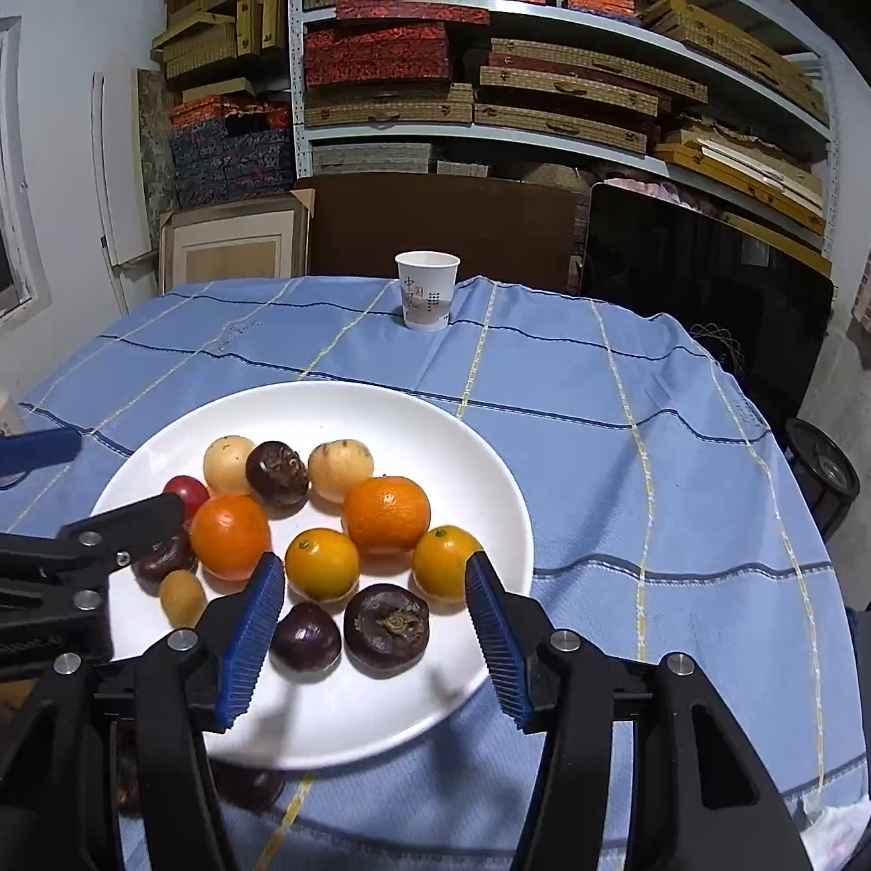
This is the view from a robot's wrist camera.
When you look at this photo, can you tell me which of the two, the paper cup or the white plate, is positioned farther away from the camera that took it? the paper cup
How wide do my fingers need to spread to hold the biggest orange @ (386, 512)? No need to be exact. about 44 millimetres
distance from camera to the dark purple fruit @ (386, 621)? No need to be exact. about 174 millimetres
